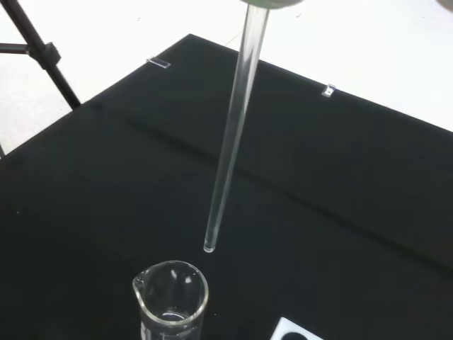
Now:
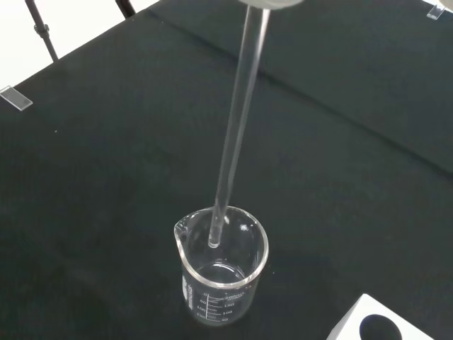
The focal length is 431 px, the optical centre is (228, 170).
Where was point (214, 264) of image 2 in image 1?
[166, 313]
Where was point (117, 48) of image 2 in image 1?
[67, 136]
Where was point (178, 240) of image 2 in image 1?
[137, 292]
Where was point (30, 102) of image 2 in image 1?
out of view
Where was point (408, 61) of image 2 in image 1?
[309, 132]
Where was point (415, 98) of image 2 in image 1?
[317, 162]
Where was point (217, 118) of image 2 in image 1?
[160, 190]
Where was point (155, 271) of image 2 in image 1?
[116, 325]
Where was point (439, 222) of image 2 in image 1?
[342, 259]
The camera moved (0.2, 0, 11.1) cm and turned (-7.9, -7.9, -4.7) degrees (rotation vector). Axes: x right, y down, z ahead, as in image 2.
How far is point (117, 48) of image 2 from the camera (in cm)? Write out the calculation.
Match in image 1: (67, 136)
Lens distortion: small
With the camera's turn undone = (67, 136) rotated by (7.9, 7.9, 4.7) degrees = (135, 67)
Shift in y = 67 - 48 = 19 px
Pixels from centre = 67 - 170 = -103 px
Depth = (focal length × move down - pixels from centre × move ahead) / shift = (431 × 0 - (-103) × 11.1) / 19 = (0 - (-1143.3)) / 19 = 1143.3 / 19 = 60.2 cm
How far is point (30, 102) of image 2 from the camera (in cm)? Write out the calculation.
Match in image 1: out of view, so can't triangulate
Depth ≈ 53.5 cm
